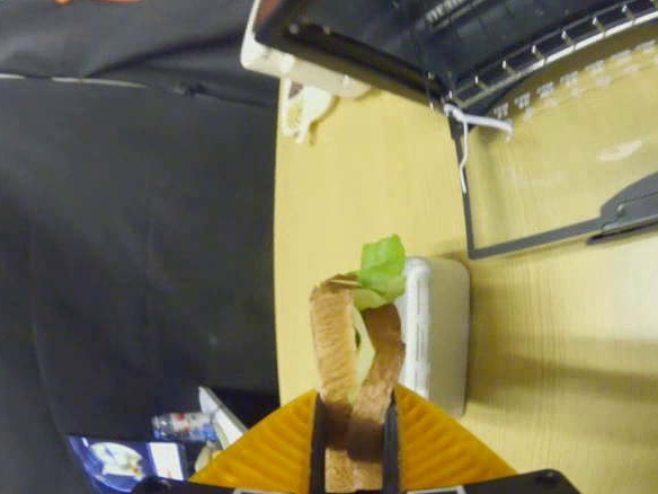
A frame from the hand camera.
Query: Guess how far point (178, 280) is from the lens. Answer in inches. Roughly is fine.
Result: Its depth is about 38 inches.
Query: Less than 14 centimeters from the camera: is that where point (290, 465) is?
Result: Yep.
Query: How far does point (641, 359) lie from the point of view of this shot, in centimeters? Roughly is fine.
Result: Depth: 14 centimeters.
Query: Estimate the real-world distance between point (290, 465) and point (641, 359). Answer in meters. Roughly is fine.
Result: Looks like 0.20 meters.
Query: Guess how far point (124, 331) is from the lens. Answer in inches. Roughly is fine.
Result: It's 35 inches away.
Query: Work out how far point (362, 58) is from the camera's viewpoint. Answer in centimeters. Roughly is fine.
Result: The depth is 20 centimeters.
